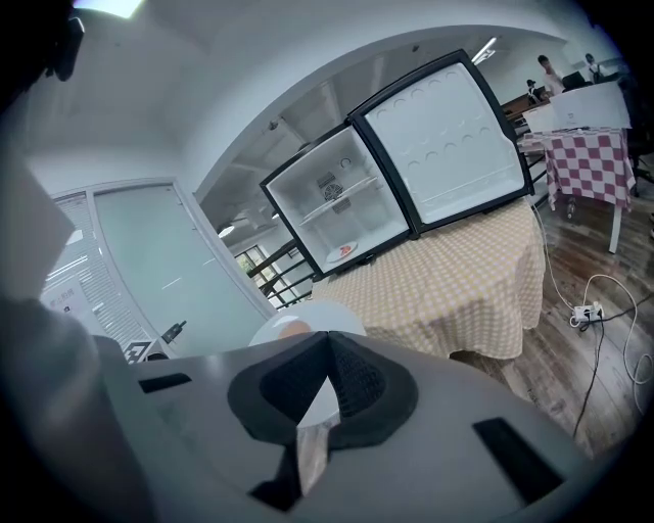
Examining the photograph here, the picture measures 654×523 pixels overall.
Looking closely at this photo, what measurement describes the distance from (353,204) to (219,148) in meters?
1.601

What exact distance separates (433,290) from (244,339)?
1.598 metres

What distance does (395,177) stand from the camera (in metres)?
0.427

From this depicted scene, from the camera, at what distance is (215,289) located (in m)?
1.258

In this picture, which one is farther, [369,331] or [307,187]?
[307,187]

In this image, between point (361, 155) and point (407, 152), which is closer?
point (407, 152)

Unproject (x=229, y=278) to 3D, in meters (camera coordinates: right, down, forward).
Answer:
(-1.053, 0.230, 1.467)

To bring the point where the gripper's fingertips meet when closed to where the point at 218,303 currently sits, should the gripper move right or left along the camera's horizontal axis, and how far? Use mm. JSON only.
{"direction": "left", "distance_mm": 1017}

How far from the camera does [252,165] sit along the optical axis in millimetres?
3380

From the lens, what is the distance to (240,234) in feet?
13.623

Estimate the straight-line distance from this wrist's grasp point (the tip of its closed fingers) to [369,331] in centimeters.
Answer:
27.1

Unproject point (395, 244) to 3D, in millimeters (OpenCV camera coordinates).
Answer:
(270, -48, 593)

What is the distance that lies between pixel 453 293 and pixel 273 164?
4601 millimetres

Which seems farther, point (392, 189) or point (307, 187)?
point (307, 187)

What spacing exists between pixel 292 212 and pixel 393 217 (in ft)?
1.384

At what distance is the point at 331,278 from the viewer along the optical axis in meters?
0.704

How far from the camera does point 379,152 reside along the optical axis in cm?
40.8

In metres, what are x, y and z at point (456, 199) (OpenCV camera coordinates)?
(0.381, -0.171, 0.371)

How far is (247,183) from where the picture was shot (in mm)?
3696

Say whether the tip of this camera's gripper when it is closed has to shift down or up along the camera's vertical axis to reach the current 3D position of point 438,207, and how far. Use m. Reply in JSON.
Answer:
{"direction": "up", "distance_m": 0.204}

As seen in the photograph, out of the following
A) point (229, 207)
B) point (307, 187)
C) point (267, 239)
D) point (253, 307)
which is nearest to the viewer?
point (307, 187)

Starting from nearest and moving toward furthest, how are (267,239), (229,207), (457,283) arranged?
(457,283)
(229,207)
(267,239)

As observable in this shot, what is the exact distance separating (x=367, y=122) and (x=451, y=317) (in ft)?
1.794

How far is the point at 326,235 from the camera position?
796 mm

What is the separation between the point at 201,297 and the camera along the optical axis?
1.106 metres

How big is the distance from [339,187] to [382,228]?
277 mm

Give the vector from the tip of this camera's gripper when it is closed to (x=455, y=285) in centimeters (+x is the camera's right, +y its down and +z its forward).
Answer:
(26.9, 0.7, 16.0)
